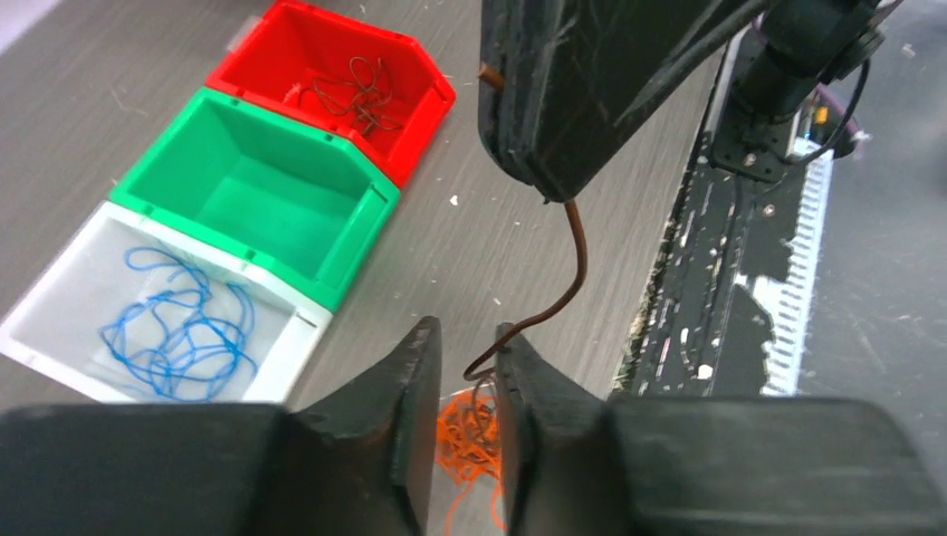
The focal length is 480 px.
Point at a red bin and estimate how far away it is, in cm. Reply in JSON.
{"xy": [333, 72], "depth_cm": 49.4}
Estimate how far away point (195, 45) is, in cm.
51.8
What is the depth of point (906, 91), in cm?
52.1
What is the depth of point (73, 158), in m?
0.459
